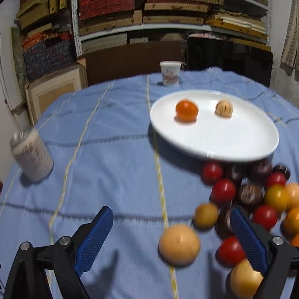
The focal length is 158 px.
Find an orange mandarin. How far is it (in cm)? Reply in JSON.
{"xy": [186, 111], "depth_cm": 28.6}
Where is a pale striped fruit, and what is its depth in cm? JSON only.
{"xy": [224, 108], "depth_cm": 31.5}
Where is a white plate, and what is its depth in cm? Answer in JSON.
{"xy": [240, 146], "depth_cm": 26.3}
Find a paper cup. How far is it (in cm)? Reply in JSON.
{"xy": [171, 73], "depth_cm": 45.6}
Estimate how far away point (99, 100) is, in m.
0.44
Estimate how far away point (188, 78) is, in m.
0.56
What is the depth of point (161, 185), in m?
0.21
